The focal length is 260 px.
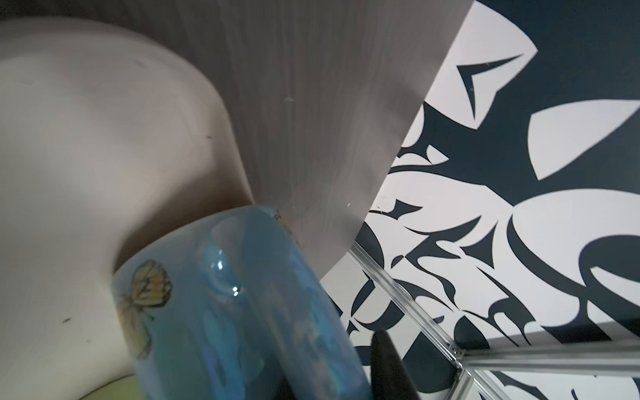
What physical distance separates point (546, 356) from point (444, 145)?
39.6 cm

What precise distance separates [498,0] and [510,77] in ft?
0.24

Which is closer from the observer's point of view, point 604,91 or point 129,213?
point 129,213

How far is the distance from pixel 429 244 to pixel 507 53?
0.38m

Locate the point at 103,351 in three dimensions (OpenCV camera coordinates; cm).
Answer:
(-12.4, 8.1, 16.6)

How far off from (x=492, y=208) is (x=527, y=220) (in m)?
0.05

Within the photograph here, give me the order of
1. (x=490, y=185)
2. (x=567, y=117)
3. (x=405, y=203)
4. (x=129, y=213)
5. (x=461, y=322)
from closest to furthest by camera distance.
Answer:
(x=129, y=213), (x=567, y=117), (x=490, y=185), (x=405, y=203), (x=461, y=322)

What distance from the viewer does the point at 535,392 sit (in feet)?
1.82

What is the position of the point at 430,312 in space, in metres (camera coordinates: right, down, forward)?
(0.314, 0.297, 0.723)

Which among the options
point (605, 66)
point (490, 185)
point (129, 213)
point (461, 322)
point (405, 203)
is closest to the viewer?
point (129, 213)

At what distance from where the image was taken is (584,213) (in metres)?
0.29

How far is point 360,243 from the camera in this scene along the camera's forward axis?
795 millimetres

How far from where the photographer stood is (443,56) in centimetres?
26.4

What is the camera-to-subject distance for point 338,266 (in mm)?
812

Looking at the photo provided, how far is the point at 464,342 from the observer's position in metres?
0.67

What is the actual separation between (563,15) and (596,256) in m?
0.28

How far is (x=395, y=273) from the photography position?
74.4 centimetres

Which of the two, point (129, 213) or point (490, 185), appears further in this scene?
point (490, 185)

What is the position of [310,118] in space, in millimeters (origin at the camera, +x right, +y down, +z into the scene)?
(-5, -47, 161)

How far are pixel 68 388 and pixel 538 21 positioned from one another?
43.5 centimetres

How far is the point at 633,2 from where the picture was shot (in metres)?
0.18

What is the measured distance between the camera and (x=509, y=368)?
0.53 meters
